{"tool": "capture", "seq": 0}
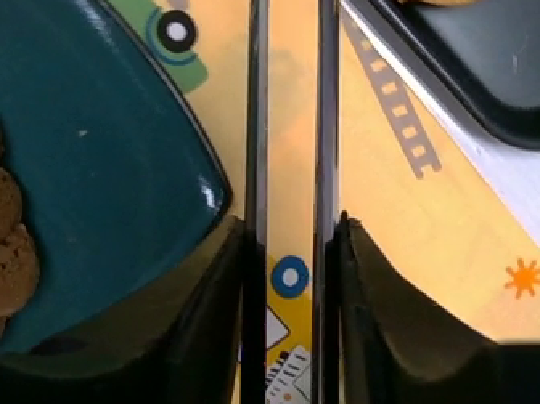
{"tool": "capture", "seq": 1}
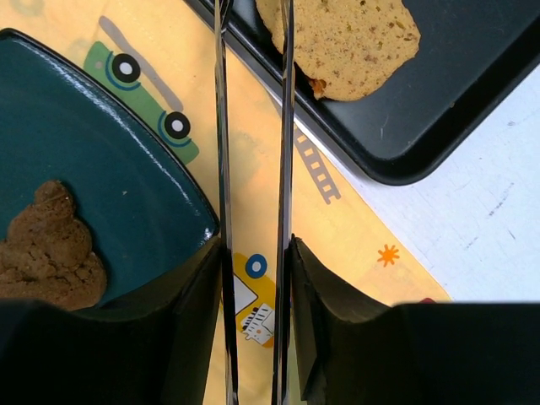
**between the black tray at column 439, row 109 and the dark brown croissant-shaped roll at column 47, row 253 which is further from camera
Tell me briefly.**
The black tray is further away.

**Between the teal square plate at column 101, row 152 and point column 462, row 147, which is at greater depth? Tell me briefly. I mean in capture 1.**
Point column 462, row 147 sits farther back.

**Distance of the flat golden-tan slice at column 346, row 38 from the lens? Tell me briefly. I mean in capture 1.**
20.3 cm, roughly.

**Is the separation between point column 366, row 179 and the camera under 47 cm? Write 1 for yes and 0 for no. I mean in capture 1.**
1

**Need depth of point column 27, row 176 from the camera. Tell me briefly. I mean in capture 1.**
The camera is 20.8 cm from point column 27, row 176.

